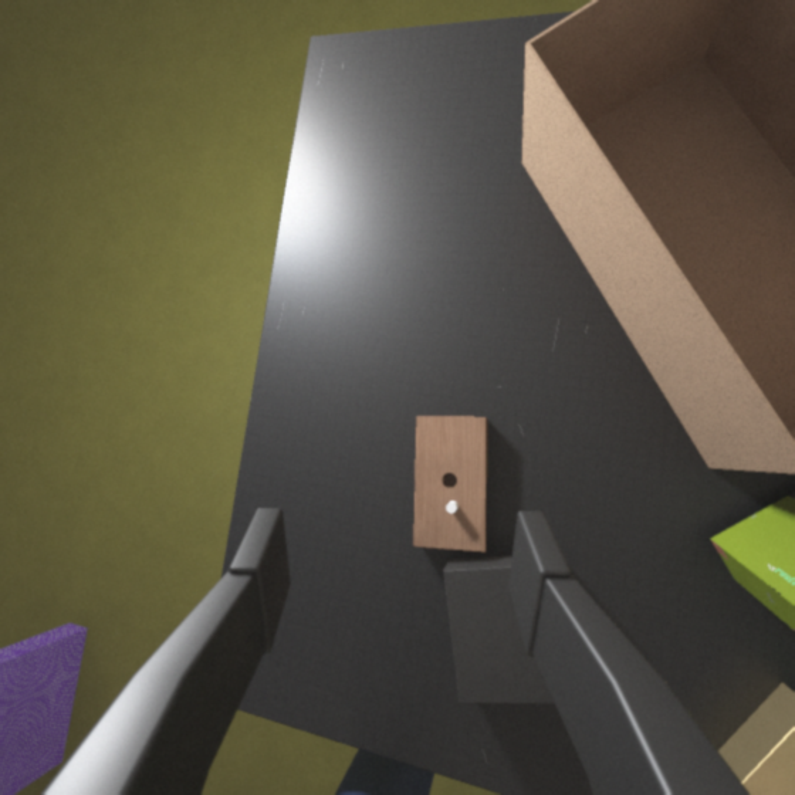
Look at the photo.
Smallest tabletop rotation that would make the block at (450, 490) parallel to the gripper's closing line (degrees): 89°
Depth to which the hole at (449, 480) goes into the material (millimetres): 16 millimeters
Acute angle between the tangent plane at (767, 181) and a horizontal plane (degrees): 0°
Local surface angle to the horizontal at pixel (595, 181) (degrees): 90°
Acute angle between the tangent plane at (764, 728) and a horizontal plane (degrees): 90°
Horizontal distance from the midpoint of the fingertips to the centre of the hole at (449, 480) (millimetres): 23 millimeters
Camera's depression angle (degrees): 74°
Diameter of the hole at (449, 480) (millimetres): 13 millimeters
